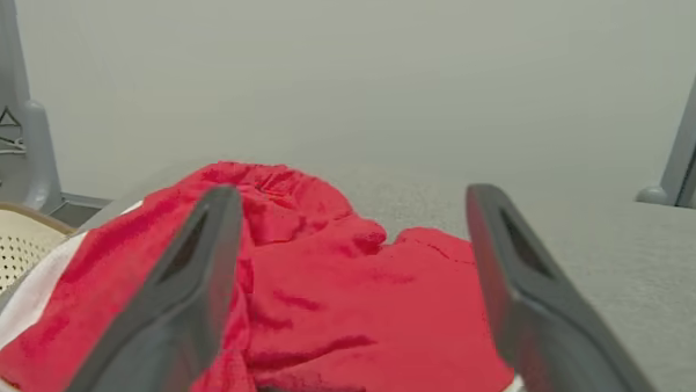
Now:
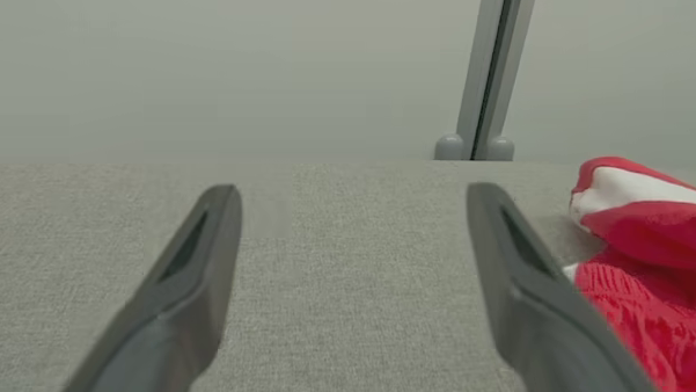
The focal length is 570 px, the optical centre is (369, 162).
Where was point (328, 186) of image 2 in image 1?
[560, 210]
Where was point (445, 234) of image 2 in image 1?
[679, 264]
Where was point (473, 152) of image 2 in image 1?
[675, 203]
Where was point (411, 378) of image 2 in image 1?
[662, 372]
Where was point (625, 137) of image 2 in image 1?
out of view
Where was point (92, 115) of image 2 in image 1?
[323, 132]
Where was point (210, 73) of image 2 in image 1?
[429, 105]
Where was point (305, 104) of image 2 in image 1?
[511, 141]
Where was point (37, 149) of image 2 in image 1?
[275, 156]
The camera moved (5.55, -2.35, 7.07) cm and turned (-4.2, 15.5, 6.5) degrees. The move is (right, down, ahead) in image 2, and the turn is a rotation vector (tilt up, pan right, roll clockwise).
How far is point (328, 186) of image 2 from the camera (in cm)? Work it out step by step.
Match in image 1: (560, 210)
Lens distortion: small
With the camera's turn undone = (560, 210) rotated by (4.2, -15.5, -6.5) degrees = (401, 154)
Parallax in x = 401 - 328 = 73 px
Pixels from centre = 401 - 369 = 32 px
Depth = (focal length · move right - pixels from centre · move ahead) / parallax = (570 · 5.55 - 32 · 7.07) / 73 = (3163.5 - 226.24) / 73 = 2937.26 / 73 = 40.2 cm
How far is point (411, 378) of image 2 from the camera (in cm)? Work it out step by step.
Match in image 1: (662, 372)
Lens distortion: small
With the camera's turn undone = (662, 372) rotated by (4.2, -15.5, -6.5) degrees = (500, 286)
Parallax in y = 286 - 378 = -92 px
Pixels from centre = 286 - 162 = 124 px
Depth = (focal length · move down - pixels from centre · move ahead) / parallax = (570 · (-2.35) - 124 · 7.07) / (-92) = (-1339.5 - 876.68) / (-92) = -2216.18 / (-92) = 24.1 cm
